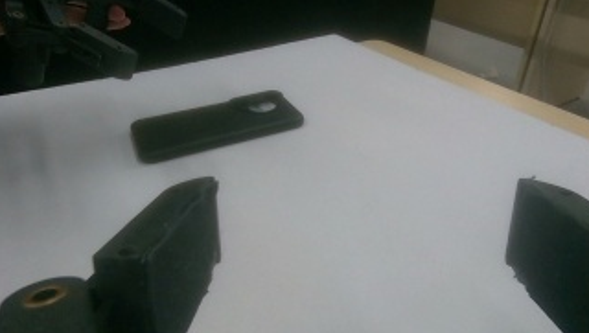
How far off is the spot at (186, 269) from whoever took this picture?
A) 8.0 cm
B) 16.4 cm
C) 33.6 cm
A)
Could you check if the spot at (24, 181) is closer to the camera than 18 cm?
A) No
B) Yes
A)
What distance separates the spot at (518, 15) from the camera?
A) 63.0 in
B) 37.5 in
A)
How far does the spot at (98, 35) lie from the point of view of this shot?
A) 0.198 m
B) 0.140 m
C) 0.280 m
C)
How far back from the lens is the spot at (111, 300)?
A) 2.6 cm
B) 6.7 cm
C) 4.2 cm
B)
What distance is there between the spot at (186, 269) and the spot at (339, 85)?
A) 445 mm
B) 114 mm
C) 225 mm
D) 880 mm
A)
